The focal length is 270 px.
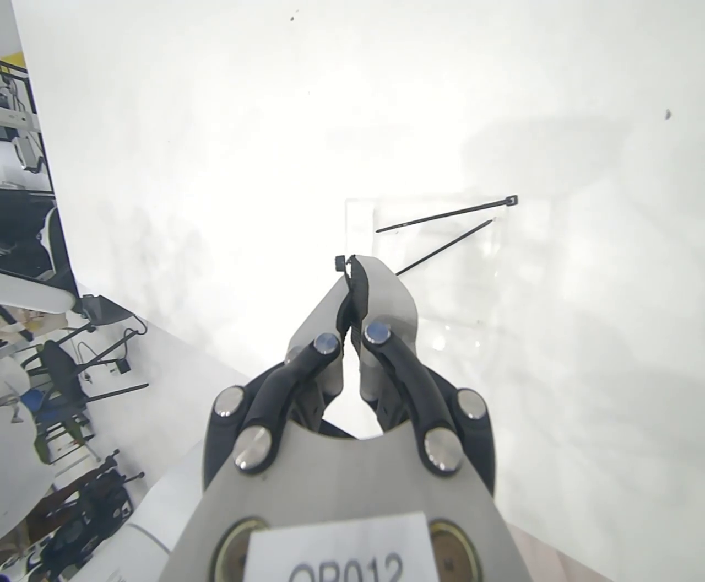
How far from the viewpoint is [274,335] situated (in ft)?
0.925

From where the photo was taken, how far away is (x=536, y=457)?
17.8cm

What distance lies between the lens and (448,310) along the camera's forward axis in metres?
0.186

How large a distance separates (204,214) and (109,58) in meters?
0.236

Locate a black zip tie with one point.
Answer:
(339,264)

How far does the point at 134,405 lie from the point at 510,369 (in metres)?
3.693

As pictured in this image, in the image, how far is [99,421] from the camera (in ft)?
10.837

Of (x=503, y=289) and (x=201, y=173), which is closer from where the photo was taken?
(x=503, y=289)

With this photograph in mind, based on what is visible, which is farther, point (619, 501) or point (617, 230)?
point (619, 501)

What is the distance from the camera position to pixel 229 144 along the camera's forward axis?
24.8 centimetres

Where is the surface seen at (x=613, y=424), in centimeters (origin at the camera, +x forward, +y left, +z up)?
(15.3, -15.9, -9.1)

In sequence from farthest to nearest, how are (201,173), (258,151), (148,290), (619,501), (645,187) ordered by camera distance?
1. (148,290)
2. (201,173)
3. (258,151)
4. (619,501)
5. (645,187)

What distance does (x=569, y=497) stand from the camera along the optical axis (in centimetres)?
17.3

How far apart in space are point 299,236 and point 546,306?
199 mm

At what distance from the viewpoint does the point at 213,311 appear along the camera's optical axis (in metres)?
0.326

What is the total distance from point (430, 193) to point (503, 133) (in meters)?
0.051

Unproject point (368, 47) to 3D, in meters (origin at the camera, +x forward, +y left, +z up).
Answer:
(0.170, -0.008, 0.158)

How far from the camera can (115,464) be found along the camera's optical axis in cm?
338.6

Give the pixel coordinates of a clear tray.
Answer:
(358, 212)
